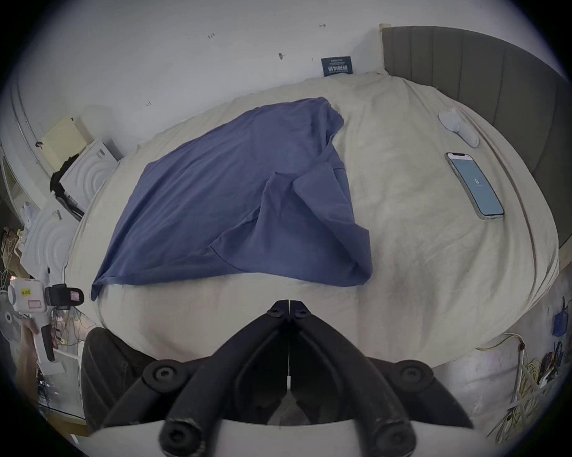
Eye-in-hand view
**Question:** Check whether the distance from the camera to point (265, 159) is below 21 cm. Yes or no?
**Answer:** No.

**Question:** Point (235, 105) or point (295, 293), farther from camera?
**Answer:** point (235, 105)

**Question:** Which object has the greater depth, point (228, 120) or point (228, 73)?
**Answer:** point (228, 73)

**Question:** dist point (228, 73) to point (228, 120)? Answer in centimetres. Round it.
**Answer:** 61

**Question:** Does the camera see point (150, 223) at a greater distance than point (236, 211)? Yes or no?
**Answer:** Yes.

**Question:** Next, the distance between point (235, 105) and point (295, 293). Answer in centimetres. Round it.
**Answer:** 83

